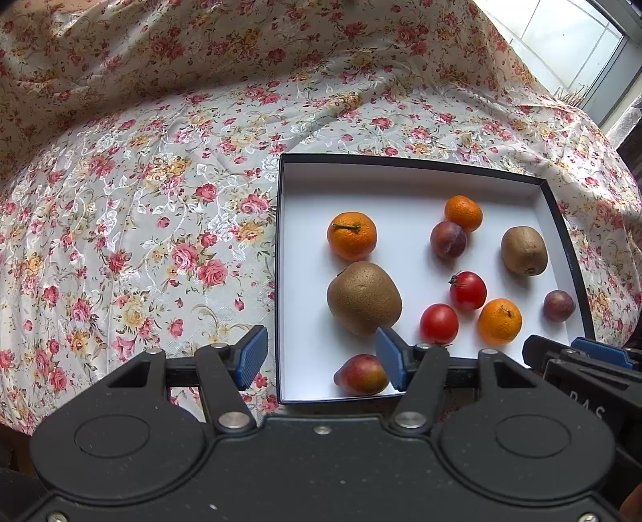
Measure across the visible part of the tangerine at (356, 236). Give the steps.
Physical size ≈ 4.2 cm
Opposite edges: (327, 236), (376, 236)
Size in the image = 376 − 327 = 49 px
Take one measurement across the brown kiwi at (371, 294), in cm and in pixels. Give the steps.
Physical size ≈ 5.1 cm
Opposite edges: (340, 322), (390, 278)
Size in the image = √((390 − 340)² + (322 − 278)²) = 67 px
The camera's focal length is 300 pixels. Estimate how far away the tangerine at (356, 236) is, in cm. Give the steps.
Depth = focal length × physical size / size in the image = 300 × 4.2 / 49 = 25.7 cm
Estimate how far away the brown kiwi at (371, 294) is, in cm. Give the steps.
Depth = focal length × physical size / size in the image = 300 × 5.1 / 67 = 22.8 cm
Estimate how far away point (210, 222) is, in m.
0.279
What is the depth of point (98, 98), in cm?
33.4
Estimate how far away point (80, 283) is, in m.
0.237
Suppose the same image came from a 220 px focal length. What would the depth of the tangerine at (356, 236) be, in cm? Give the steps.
Depth = focal length × physical size / size in the image = 220 × 4.2 / 49 = 18.9 cm
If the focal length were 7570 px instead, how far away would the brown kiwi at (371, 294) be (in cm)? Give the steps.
Depth = focal length × physical size / size in the image = 7570 × 5.1 / 67 = 576.2 cm
